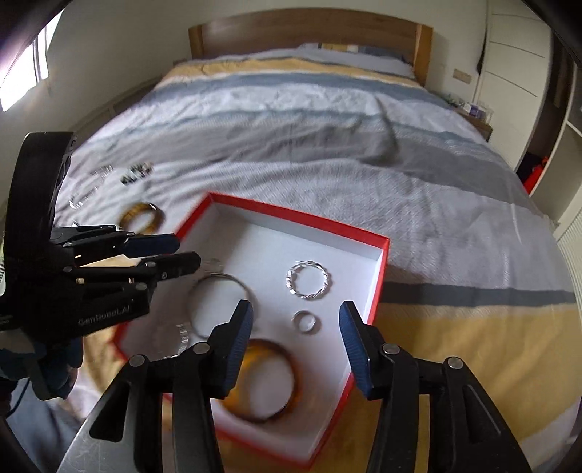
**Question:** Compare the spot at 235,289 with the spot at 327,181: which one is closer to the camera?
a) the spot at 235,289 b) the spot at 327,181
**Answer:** a

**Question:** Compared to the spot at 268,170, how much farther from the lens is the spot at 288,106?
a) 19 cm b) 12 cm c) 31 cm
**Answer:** a

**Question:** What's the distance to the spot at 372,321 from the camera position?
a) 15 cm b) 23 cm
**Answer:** a

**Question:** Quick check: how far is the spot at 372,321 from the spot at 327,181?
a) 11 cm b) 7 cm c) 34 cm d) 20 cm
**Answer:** d

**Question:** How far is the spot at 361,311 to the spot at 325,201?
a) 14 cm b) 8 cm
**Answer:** a

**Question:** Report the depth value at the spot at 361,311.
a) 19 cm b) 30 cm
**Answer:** a

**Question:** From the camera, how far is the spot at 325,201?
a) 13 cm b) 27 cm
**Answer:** b

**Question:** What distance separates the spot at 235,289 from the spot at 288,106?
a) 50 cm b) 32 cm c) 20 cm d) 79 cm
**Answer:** a

